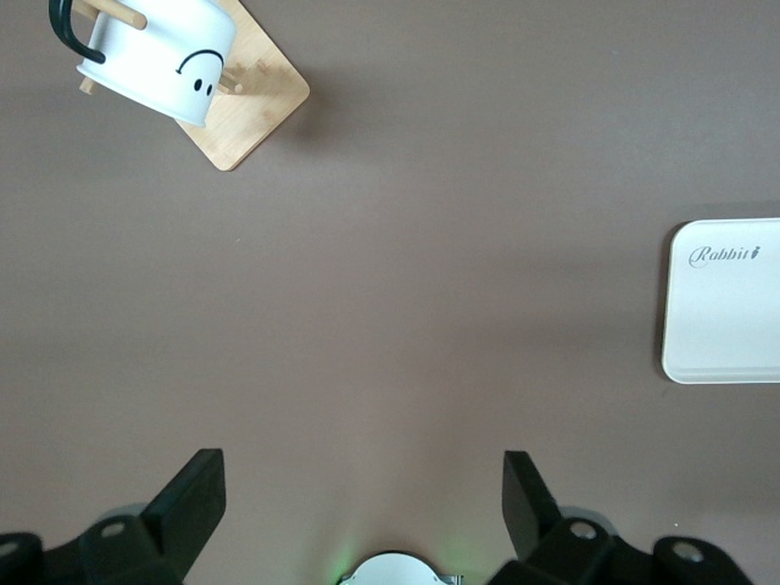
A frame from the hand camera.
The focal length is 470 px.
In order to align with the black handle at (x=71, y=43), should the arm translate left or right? Left
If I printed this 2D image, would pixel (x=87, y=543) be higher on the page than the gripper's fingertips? No
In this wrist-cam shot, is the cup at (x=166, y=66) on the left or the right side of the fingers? Left
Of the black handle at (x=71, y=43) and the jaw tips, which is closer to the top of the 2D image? The black handle at (x=71, y=43)
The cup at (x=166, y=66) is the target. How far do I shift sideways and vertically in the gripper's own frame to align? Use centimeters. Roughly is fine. Left by 15 centimeters and up by 21 centimeters
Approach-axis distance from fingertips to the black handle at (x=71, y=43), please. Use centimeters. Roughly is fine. 17 centimeters
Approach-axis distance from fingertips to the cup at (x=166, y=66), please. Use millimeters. 192 millimeters
